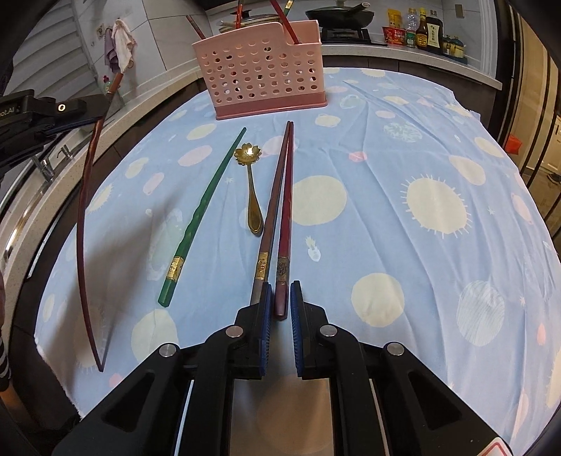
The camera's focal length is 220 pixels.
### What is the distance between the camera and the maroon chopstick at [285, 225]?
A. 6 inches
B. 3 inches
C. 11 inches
A

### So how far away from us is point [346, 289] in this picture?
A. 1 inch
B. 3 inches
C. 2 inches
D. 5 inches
D

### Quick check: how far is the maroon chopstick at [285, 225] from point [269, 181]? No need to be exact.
2 inches

